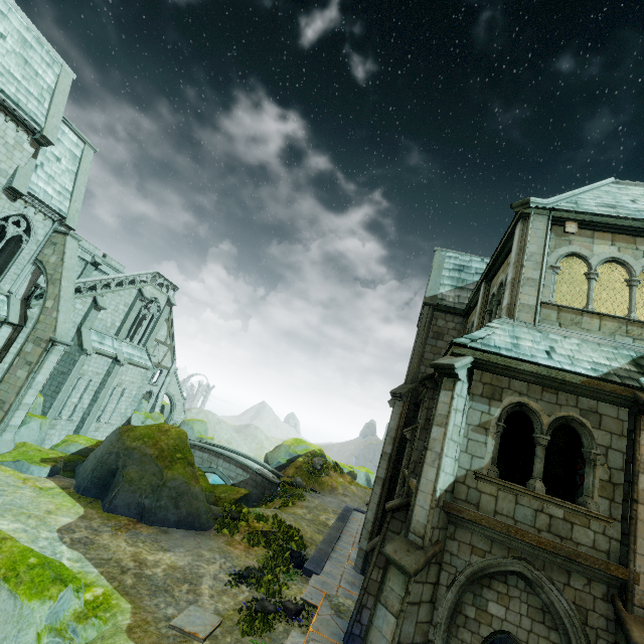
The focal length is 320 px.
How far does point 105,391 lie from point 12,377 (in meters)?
8.99

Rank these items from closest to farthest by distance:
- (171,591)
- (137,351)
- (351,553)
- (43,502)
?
(171,591), (43,502), (351,553), (137,351)

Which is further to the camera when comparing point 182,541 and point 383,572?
point 182,541

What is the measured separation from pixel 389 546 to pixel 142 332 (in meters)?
31.9

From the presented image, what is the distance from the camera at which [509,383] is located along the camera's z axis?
7.73 meters

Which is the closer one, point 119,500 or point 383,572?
point 383,572

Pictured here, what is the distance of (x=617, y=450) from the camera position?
689 centimetres

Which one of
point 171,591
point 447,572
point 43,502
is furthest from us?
point 43,502

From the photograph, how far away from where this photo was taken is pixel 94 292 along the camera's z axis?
2367cm

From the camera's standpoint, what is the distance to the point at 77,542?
34.8ft

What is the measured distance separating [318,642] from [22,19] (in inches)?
1228

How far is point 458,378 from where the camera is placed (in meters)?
7.66

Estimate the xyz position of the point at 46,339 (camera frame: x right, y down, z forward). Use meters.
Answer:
(-14.24, 0.91, 16.66)

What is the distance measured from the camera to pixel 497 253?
12461 mm

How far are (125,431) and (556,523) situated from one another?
1730 centimetres

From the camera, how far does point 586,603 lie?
6137 millimetres

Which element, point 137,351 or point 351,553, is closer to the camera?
point 351,553

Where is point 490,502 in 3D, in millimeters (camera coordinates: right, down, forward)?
(3648, 3909, 6969)

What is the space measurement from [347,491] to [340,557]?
16777 mm

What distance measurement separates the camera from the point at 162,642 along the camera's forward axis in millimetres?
7645

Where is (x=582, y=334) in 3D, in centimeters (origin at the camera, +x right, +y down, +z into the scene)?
(701, 34, 867)

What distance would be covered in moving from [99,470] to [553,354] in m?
18.0

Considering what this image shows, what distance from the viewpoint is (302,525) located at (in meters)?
18.4
